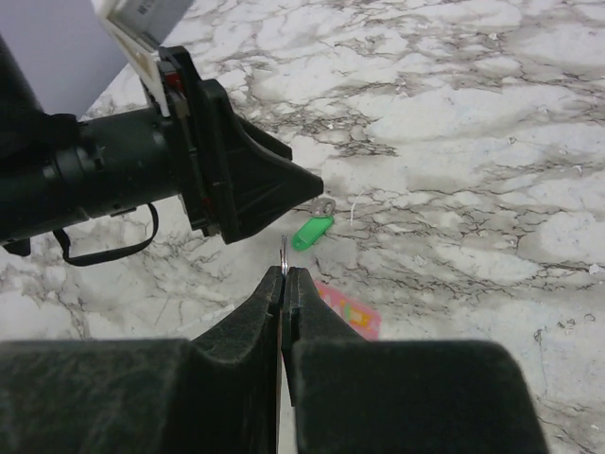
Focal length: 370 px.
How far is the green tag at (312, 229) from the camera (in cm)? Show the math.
Physical size ≈ 4.2 cm
Edge pixels: (294, 248), (325, 217)
Size in pixels = √((325 - 294)² + (248 - 217)²) = 44 px
Distance from the camera = focal length × physical size / size in pixels = 370 × 4.2 / 44 = 35.3 cm
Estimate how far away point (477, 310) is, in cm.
27.9
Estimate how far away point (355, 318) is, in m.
0.305
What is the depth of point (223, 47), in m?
0.583
